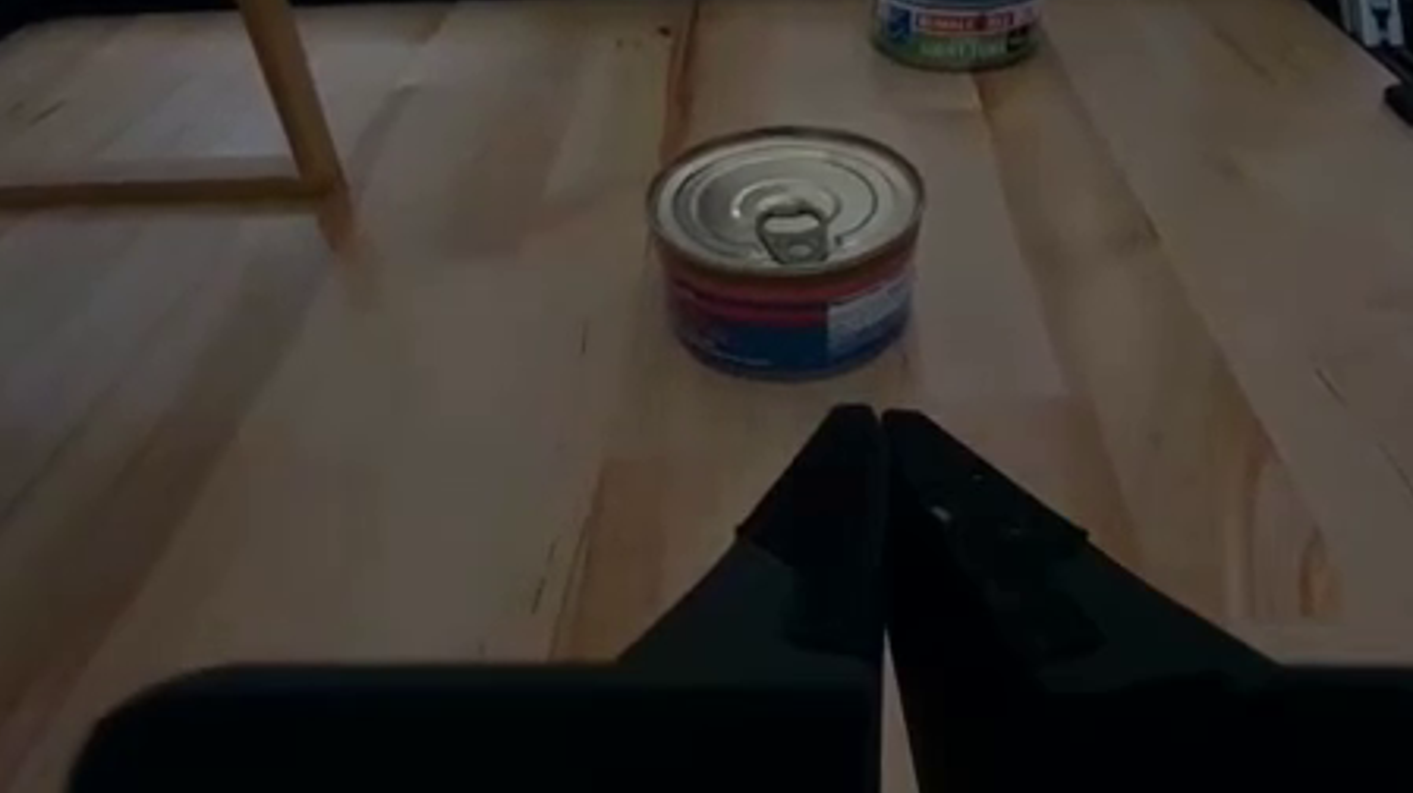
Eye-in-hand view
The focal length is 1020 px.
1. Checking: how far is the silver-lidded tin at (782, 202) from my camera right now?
30.8 centimetres.
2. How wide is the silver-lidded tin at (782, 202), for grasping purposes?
About 7.4 centimetres.
